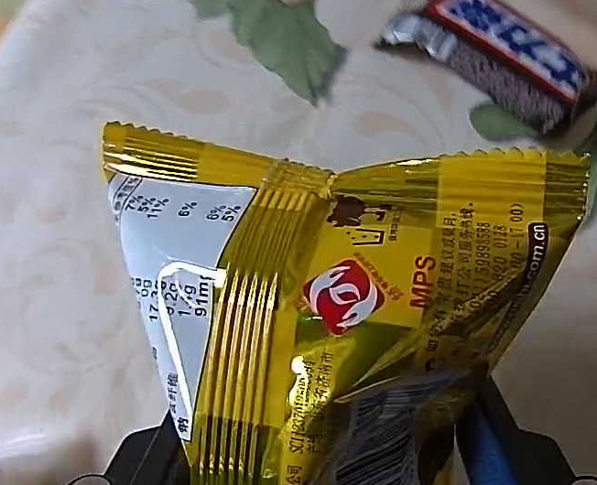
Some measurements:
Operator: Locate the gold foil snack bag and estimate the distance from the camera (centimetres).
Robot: x=333, y=360, 8 cm
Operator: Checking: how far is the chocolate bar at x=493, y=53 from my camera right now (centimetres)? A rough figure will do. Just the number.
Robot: 17
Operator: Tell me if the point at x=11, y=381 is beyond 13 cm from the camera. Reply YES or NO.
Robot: YES
